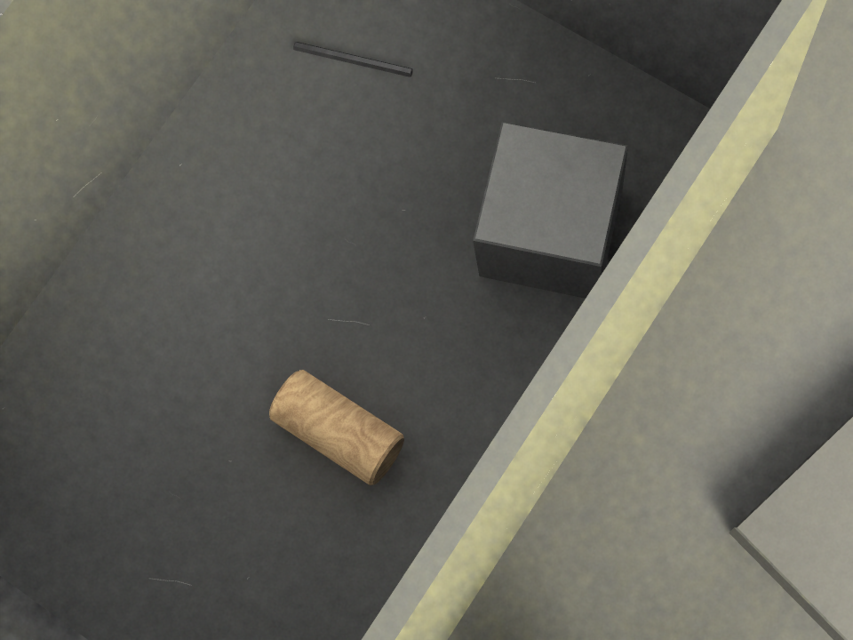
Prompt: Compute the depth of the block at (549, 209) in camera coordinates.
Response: About 624mm from the camera.

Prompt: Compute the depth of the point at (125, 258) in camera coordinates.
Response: About 694mm from the camera.

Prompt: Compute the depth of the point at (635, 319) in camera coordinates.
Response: About 592mm from the camera.

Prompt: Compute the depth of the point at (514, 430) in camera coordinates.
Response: About 488mm from the camera.

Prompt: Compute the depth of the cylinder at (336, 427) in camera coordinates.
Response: About 637mm from the camera.

